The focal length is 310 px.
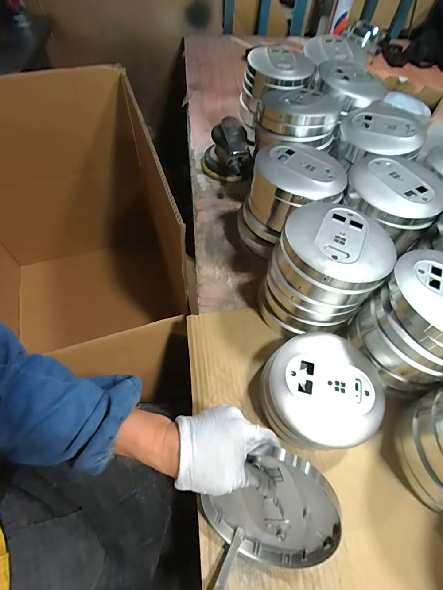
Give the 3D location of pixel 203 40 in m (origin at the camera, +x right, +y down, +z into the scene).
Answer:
(-0.059, -0.816, 0.982)

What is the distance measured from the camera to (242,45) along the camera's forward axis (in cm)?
93.6

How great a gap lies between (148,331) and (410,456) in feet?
1.397

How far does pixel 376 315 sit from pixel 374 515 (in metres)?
0.230

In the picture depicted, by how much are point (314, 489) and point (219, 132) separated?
1.940 ft

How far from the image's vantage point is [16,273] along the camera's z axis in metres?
0.963

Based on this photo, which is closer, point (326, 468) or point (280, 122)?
point (326, 468)

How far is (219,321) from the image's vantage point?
0.474 metres

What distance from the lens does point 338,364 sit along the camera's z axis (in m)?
0.376

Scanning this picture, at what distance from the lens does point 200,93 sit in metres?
0.845

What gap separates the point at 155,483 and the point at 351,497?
24.4 cm

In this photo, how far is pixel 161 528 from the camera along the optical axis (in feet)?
1.278

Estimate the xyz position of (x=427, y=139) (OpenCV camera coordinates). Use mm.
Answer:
(337, -255, 502)

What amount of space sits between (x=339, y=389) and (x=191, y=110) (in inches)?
29.23

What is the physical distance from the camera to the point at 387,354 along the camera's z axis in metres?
0.383

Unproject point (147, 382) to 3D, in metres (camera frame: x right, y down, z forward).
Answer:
(-0.144, 0.170, 0.594)

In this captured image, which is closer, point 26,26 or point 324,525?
point 324,525

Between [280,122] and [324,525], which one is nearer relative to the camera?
[324,525]

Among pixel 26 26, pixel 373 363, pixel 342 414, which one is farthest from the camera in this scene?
pixel 26 26

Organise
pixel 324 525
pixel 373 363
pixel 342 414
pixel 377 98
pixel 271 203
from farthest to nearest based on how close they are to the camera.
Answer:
1. pixel 377 98
2. pixel 271 203
3. pixel 373 363
4. pixel 342 414
5. pixel 324 525

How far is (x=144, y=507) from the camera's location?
39.4 centimetres

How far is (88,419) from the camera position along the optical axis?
282 mm

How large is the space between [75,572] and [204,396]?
0.717 ft
